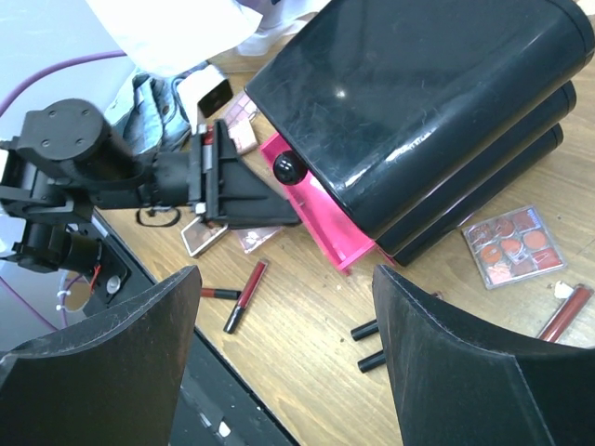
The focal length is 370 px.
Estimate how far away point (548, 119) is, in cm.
28.1
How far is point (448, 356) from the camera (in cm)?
7.4
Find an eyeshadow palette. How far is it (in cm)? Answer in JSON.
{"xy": [513, 248], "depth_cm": 35.4}
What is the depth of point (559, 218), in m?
0.348
